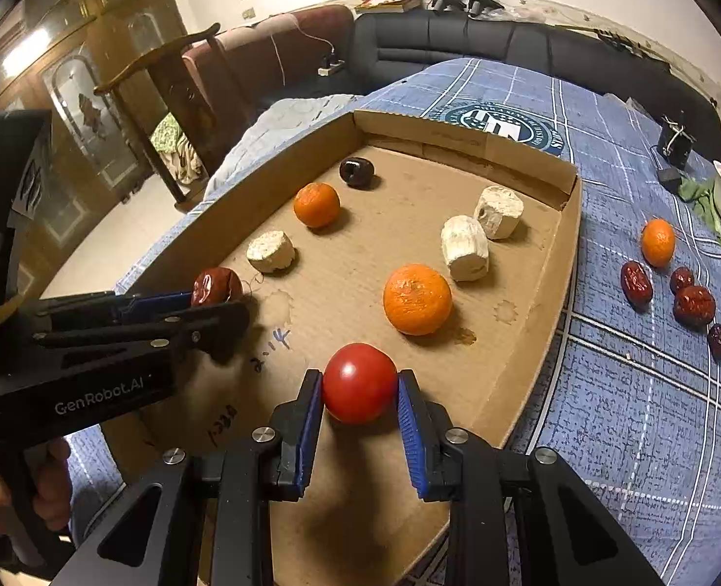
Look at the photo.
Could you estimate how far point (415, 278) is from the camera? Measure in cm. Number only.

13.0

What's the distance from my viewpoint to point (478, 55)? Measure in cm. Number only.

83.9

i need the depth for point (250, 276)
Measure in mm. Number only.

181

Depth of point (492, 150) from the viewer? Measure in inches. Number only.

7.4

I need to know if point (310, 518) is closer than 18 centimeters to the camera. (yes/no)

yes

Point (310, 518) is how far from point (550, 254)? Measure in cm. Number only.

19.2

